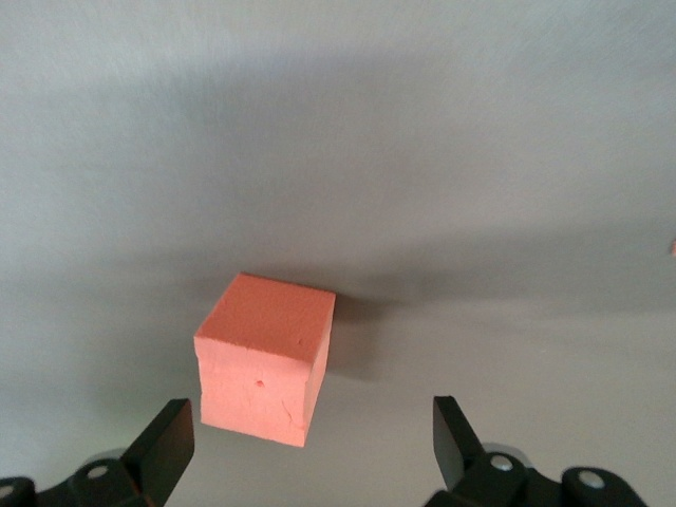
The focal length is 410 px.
Taking 20 cm as the threshold, is the spot at pixel <48, 470> beyond it from the camera? -> yes
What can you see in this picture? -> An orange-pink block, two black gripper fingers, and a sliver of something orange at the right edge.
Is the block near <265, 360> less than 9 cm out from the lens? -> no
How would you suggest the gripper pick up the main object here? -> Close the two fingers gently on opposite side faces of the block, in case it's soft.
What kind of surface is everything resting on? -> It's a plain, smooth-looking grey surface with soft shadows across it.
